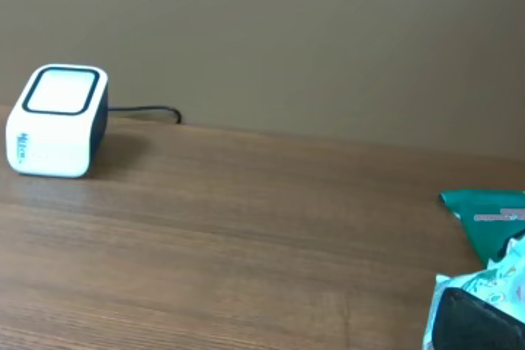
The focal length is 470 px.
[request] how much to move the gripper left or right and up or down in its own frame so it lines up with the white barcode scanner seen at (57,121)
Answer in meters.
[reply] 0.158m to the left, 0.120m down.
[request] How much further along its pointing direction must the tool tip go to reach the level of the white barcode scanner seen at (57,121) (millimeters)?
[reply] 380mm.
